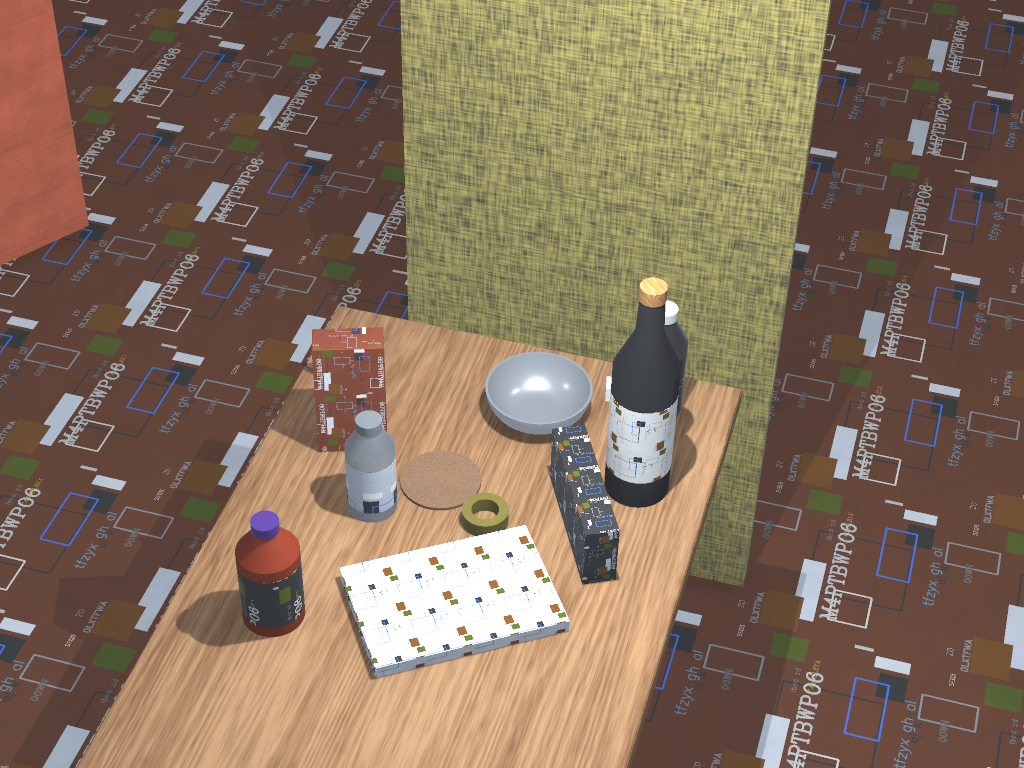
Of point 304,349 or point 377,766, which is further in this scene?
point 304,349

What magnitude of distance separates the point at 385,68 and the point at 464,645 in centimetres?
231.2

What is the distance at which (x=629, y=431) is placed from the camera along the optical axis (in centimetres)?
213.3

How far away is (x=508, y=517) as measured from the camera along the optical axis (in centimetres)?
218.3

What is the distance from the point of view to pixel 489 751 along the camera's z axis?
1.95 m

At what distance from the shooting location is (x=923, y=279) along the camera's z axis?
3.62 metres

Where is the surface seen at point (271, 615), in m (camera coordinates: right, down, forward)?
(-0.257, 0.247, 2.033)

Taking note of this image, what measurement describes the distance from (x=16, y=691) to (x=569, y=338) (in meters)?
0.98

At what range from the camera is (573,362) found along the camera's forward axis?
232.9 cm

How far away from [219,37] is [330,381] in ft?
7.19

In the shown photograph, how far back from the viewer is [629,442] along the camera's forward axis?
2.14 metres

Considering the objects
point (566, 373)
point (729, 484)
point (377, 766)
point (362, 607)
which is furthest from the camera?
point (729, 484)

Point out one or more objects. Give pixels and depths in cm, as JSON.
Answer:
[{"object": "bottle", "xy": [270, 577], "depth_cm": 199.3}]

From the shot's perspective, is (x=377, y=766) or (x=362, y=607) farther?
(x=362, y=607)

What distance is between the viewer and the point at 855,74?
413.7 cm

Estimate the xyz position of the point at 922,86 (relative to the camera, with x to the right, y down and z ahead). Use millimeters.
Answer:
(886, -642, 4107)

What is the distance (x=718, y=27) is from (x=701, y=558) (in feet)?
3.16

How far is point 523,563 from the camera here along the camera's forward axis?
212.0cm
